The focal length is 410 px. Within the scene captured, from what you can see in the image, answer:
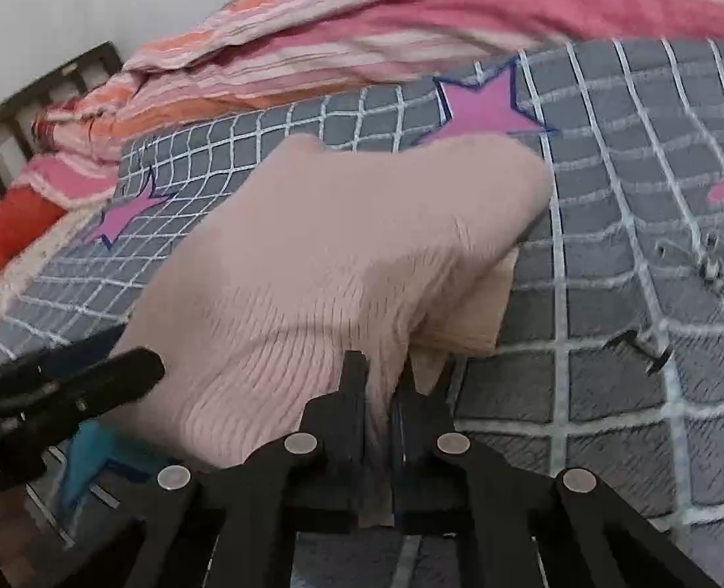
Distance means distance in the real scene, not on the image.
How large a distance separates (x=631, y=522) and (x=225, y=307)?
16.3 cm

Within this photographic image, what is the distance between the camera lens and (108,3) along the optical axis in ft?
2.710

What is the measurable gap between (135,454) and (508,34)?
0.414 meters

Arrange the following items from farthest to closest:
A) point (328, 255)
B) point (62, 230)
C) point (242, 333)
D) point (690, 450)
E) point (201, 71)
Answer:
point (62, 230) → point (201, 71) → point (328, 255) → point (242, 333) → point (690, 450)

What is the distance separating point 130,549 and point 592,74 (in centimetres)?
36.8

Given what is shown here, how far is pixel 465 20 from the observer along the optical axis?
30.3 centimetres

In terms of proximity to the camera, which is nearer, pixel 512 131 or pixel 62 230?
pixel 512 131

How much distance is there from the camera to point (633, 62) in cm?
22.9

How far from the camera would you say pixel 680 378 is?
111 mm

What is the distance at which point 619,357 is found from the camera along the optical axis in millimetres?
131

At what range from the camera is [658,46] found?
213 mm

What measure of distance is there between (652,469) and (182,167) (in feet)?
1.857

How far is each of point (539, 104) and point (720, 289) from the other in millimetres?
214

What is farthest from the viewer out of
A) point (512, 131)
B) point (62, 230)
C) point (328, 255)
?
point (62, 230)

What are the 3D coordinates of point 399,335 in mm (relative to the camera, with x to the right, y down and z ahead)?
(11, 12, 120)

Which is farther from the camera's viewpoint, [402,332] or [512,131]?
[512,131]

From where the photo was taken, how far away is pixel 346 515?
0.226 ft

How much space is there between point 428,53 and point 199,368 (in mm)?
346

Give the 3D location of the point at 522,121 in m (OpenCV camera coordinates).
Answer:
(0.128, -0.137, 0.287)

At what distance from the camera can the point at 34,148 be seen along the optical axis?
75.9 cm

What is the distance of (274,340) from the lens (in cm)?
14.5

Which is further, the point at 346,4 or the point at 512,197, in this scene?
the point at 346,4

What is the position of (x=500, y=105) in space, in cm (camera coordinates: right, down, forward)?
(11.6, -15.7, 30.2)
